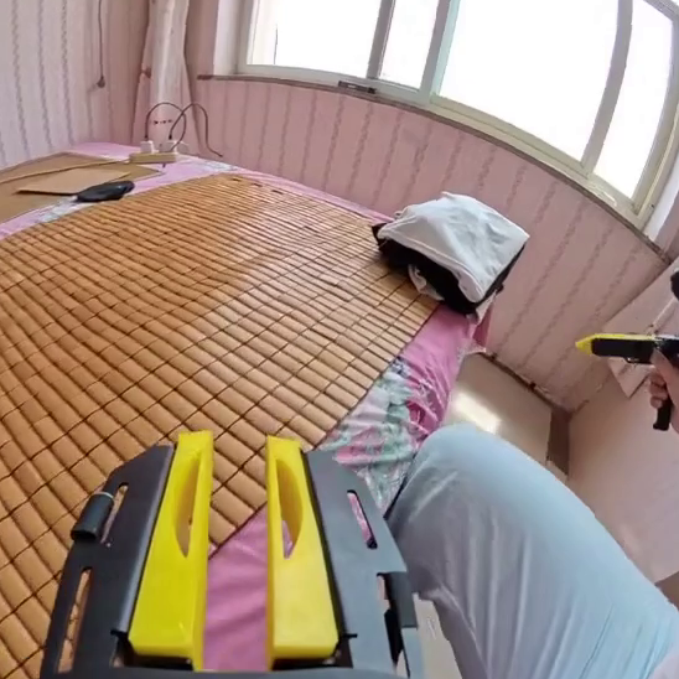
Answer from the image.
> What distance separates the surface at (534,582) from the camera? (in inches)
9.3 inches
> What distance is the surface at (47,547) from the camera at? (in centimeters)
18.4 centimeters
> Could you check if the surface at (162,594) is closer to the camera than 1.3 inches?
no
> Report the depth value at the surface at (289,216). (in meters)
0.924 meters
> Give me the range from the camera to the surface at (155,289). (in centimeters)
52.0 centimeters
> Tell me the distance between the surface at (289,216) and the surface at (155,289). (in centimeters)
50.0 centimeters
